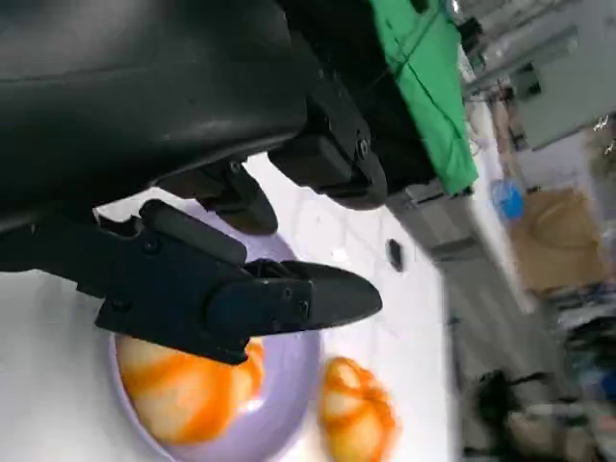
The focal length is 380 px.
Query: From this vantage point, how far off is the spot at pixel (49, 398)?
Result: 19.9 centimeters
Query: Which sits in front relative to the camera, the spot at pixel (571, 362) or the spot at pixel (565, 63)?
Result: the spot at pixel (565, 63)
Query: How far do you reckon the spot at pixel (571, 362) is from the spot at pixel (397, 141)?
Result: 564.8 centimeters
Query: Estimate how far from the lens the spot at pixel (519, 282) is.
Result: 119.7 centimeters
